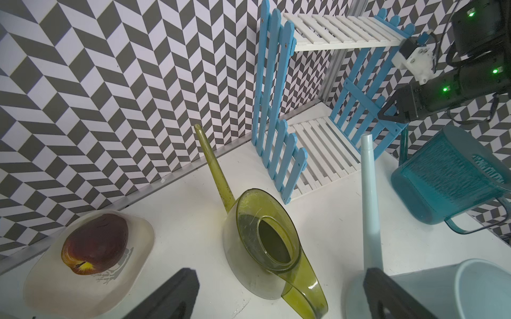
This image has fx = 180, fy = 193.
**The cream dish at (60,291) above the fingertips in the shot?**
no

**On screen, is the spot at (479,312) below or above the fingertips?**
below

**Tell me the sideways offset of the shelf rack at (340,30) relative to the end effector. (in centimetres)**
right: 13.8 centimetres

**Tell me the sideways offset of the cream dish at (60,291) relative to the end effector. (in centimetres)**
left: 32.4 centimetres

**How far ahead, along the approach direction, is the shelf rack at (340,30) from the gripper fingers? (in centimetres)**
33.8 centimetres

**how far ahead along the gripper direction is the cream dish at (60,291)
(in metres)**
0.105 metres

